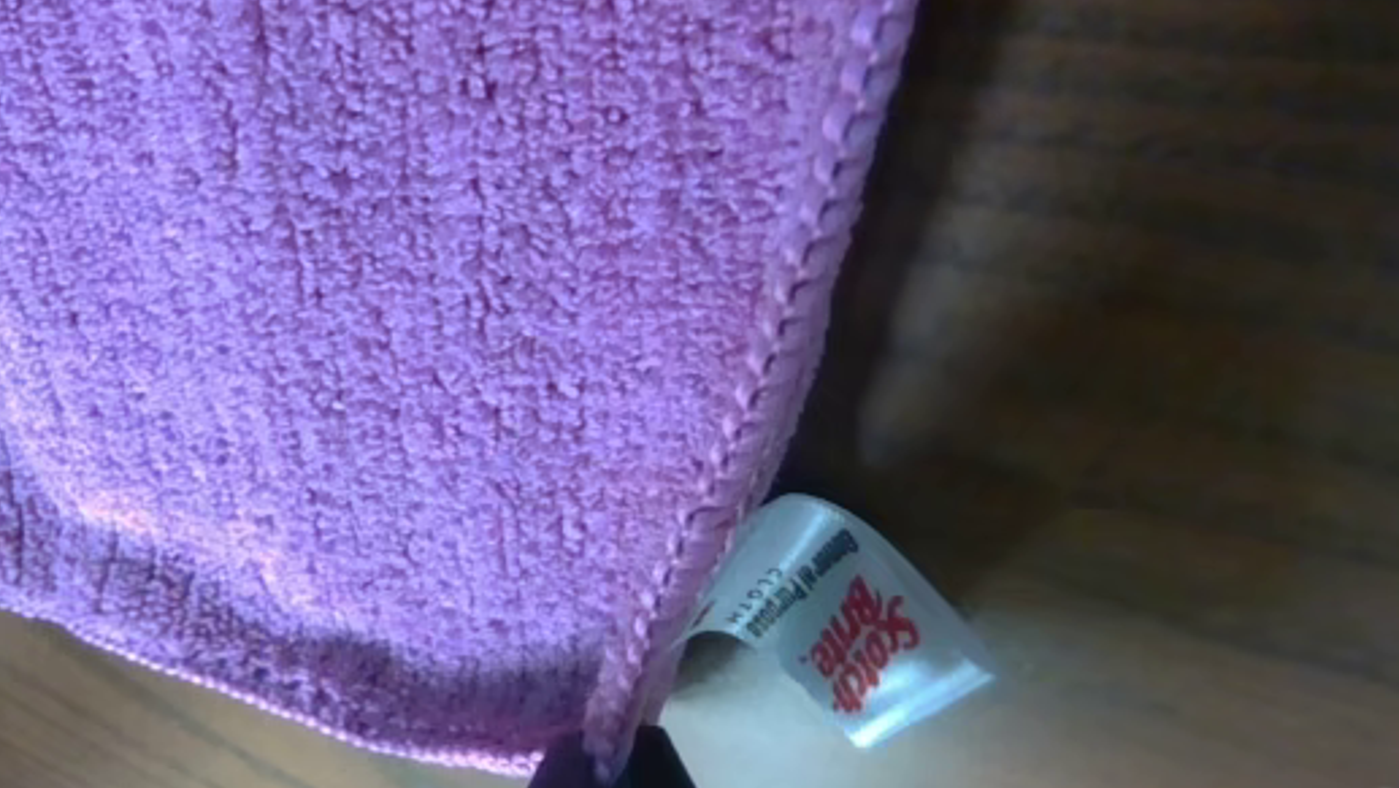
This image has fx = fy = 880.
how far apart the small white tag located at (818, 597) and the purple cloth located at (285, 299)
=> Close to 0.068 meters.
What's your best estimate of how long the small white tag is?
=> That's around 0.027 meters.
